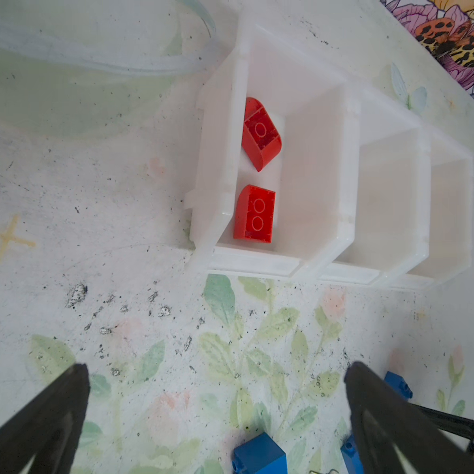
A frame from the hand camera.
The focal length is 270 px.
Q: Please state the horizontal and vertical adjustment that aligns the gripper's axis with the red bin near (219, 172).
A: Translate 0.1 centimeters to the left and 3.9 centimeters up.
Q: Give the along-axis distance from the fingertip plane to the red bin near (219, 172).
A: Something like 11.6 centimeters.
